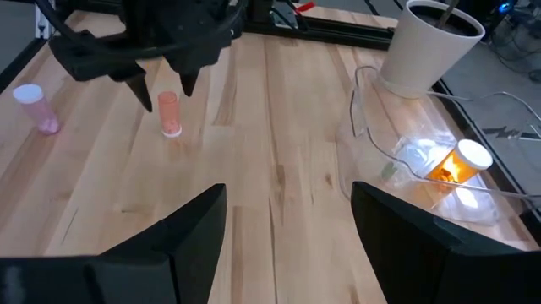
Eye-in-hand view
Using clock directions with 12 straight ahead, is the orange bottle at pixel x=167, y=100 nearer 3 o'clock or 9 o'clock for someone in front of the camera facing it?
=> 3 o'clock
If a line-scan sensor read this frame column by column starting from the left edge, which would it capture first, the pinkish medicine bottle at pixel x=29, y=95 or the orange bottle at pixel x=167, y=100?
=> the pinkish medicine bottle
